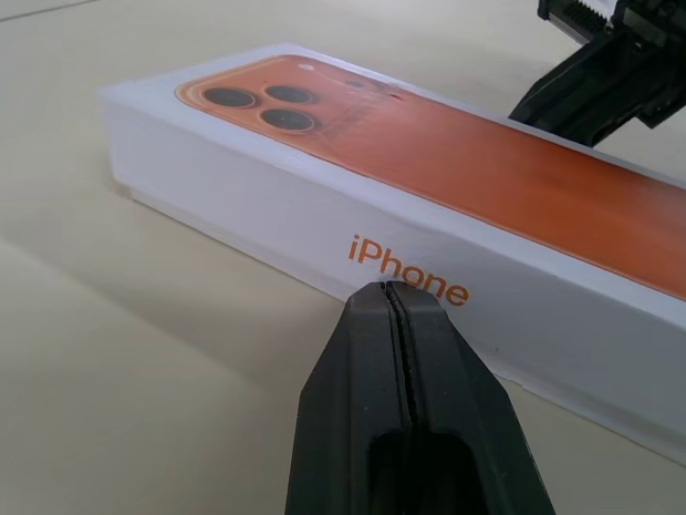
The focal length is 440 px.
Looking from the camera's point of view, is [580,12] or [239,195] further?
[580,12]

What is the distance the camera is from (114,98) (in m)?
0.11

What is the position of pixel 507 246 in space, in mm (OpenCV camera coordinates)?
(33, -2, 88)

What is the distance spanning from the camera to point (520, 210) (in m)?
0.10

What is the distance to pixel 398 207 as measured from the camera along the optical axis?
93 mm

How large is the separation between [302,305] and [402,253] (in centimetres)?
3.5

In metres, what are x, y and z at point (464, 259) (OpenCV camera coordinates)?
(0.025, 0.000, 0.090)

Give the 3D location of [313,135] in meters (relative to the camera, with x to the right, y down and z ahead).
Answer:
(-0.007, -0.031, 0.112)

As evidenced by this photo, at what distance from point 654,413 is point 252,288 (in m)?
0.10

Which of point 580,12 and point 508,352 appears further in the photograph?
point 580,12

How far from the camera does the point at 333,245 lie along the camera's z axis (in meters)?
0.10

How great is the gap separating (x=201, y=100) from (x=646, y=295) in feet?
0.38

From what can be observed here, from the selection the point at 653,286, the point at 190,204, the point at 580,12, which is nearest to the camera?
the point at 653,286

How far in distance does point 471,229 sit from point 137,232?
9.6 centimetres

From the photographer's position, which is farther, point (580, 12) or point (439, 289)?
point (580, 12)

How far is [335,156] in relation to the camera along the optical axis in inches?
4.14

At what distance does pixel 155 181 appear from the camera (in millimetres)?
121

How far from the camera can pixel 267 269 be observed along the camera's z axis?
0.406 feet

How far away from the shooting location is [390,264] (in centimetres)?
9.9

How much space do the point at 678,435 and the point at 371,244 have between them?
8.0 centimetres

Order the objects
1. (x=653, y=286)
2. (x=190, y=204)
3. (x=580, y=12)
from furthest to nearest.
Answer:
(x=580, y=12) > (x=190, y=204) > (x=653, y=286)

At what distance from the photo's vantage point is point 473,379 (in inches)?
2.55

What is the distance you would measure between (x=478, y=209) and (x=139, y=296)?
86 mm
